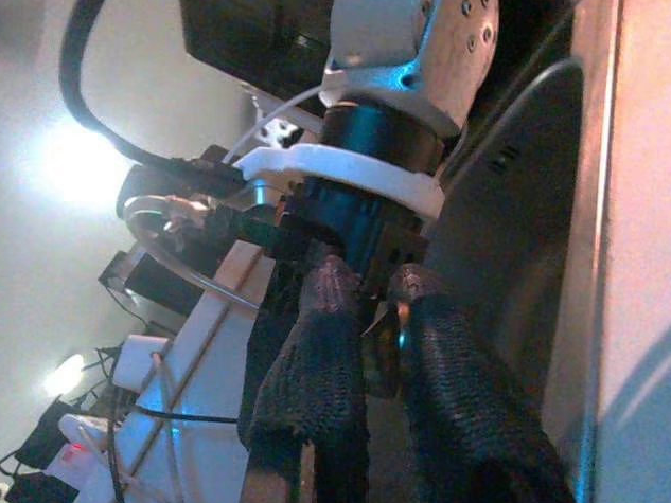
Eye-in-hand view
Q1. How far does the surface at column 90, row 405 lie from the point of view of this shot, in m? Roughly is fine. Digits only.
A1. 0.58

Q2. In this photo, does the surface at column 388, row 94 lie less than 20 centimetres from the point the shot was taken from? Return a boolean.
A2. true

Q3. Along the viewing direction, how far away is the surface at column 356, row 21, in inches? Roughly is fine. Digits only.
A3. 6

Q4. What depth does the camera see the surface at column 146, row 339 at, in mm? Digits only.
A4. 543

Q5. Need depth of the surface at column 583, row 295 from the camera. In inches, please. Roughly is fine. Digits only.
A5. 7

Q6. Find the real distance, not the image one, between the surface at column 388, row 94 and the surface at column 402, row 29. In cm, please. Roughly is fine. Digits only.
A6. 2

